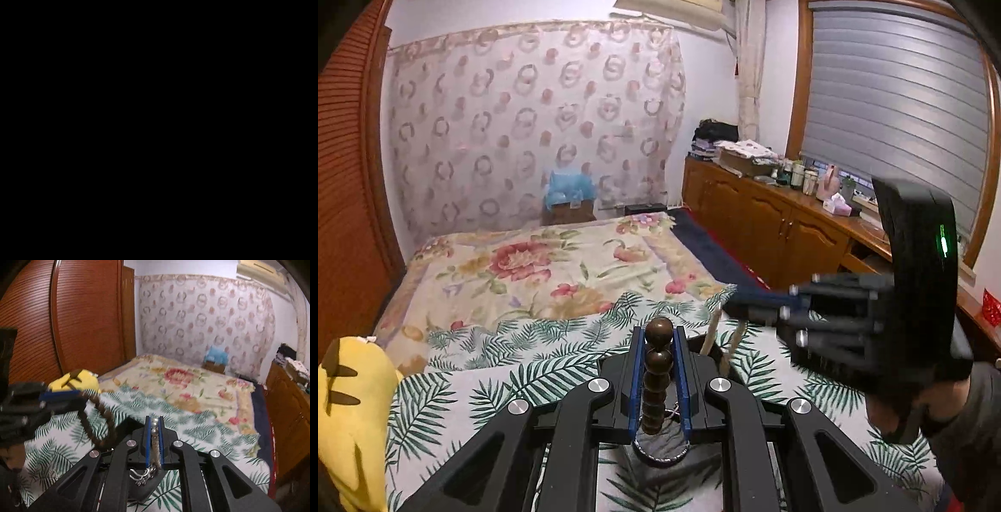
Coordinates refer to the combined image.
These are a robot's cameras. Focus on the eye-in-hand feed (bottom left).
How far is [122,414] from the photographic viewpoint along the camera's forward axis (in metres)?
0.326

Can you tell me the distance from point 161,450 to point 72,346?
991mm

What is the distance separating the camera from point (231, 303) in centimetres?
110.0

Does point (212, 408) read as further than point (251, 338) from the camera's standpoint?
No

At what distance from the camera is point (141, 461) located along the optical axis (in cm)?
6.8

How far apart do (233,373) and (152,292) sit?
1938 mm

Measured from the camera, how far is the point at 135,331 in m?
2.049

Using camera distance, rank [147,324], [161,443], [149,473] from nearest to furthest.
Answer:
[161,443] < [149,473] < [147,324]

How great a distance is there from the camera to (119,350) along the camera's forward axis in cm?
121.7

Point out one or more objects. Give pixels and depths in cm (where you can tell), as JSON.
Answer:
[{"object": "white pearl necklace", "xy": [155, 434]}, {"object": "slatted wardrobe", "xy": [77, 328], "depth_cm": 69.9}]

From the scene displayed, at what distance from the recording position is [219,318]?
1332 millimetres

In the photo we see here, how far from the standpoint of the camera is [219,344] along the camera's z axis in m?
1.557

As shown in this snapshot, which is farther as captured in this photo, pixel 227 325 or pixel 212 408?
pixel 227 325

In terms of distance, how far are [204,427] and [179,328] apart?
168.1 cm

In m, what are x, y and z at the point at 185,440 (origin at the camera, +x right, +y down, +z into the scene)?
(0.072, 0.114, 0.255)

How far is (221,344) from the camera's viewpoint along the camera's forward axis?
1537mm

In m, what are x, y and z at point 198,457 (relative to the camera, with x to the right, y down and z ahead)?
(0.030, 0.045, 0.068)

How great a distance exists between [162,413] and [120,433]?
45.9cm
